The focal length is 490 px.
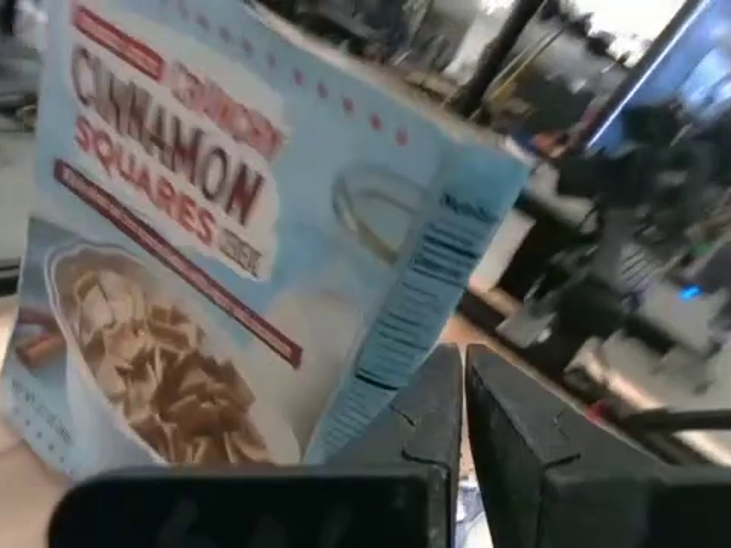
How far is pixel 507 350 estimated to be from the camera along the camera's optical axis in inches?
26.93

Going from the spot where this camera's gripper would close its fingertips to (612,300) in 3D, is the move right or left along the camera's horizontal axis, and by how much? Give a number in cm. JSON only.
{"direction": "right", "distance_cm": 29.7}

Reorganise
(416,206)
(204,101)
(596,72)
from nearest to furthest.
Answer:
(416,206), (204,101), (596,72)

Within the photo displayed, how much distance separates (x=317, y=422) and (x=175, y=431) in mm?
93

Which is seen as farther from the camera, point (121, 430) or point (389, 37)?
point (389, 37)

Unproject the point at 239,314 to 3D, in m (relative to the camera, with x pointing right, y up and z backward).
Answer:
(-0.055, -0.018, -0.225)

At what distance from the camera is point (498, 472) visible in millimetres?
75

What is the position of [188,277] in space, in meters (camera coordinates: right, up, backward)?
(-0.080, -0.002, -0.235)

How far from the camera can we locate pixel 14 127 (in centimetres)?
232.6

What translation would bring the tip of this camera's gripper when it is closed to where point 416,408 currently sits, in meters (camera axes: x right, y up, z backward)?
(-0.014, 0.000, 0.035)

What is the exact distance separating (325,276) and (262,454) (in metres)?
0.102

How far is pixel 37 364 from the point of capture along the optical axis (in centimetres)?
30.7

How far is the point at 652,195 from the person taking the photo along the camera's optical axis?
43.8 centimetres

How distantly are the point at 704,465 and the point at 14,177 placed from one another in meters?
2.343

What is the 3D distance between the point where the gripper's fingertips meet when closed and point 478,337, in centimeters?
58.8

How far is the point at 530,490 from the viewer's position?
0.199 ft

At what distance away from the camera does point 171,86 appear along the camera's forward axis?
20.7 centimetres

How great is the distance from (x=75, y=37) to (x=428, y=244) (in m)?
0.183

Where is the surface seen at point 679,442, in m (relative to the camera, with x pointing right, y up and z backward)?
(0.452, -0.242, -0.658)

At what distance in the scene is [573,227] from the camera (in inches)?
38.34

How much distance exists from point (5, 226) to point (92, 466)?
1.804 metres

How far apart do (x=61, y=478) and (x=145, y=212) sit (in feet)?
0.579

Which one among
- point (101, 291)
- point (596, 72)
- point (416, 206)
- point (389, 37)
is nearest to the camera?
point (416, 206)

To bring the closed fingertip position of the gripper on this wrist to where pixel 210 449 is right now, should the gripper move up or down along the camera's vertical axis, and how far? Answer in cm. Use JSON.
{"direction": "down", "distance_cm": 6.9}

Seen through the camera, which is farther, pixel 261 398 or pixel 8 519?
pixel 8 519

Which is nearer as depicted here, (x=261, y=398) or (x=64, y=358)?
(x=261, y=398)

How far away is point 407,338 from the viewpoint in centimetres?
19.0
